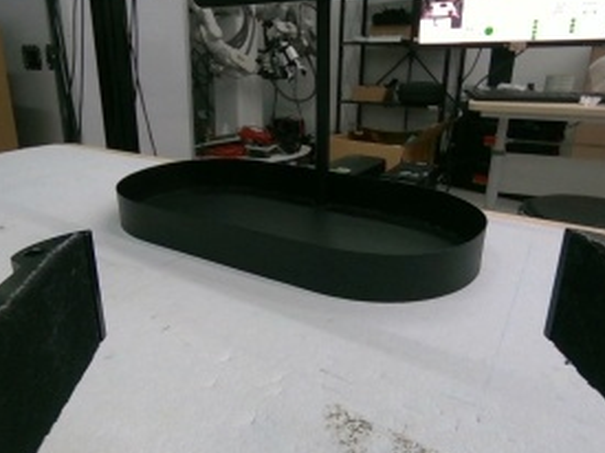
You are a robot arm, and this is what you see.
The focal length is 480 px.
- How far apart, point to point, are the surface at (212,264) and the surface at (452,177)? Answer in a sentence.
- The distance from the surface at (212,264) to the surface at (452,177) is 251.0 cm.
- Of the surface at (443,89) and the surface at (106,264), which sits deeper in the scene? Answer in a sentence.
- In this photo, of the surface at (443,89) and the surface at (106,264), the more distant one is the surface at (443,89).
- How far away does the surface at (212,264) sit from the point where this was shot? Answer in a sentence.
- Looking through the camera, the surface at (212,264) is about 31.6 cm away.
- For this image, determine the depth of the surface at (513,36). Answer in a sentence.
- The camera sees the surface at (513,36) at a depth of 155.9 cm.
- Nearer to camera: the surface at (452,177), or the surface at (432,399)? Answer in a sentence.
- Between the surface at (452,177) and the surface at (432,399), the one that comes first in depth is the surface at (432,399).
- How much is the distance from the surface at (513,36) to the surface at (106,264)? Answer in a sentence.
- As the crow flies, the surface at (513,36) to the surface at (106,264) is 160.9 cm.
